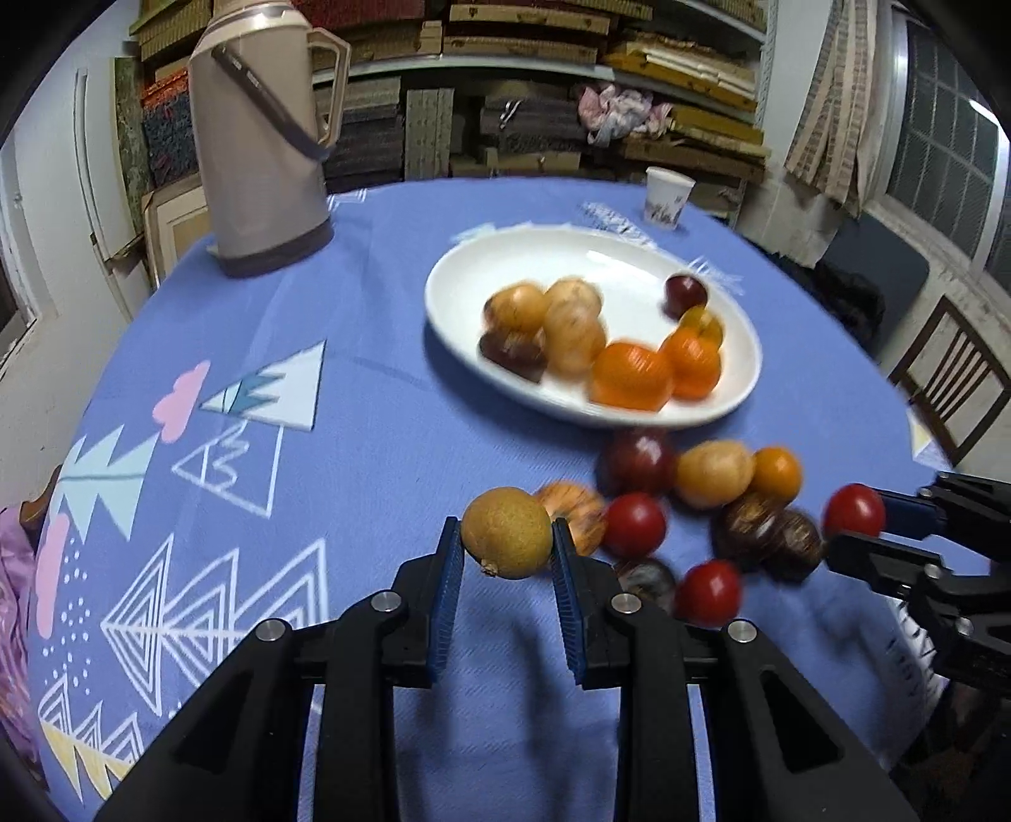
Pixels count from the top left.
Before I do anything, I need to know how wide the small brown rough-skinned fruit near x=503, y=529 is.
26mm.
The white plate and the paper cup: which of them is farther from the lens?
The paper cup.
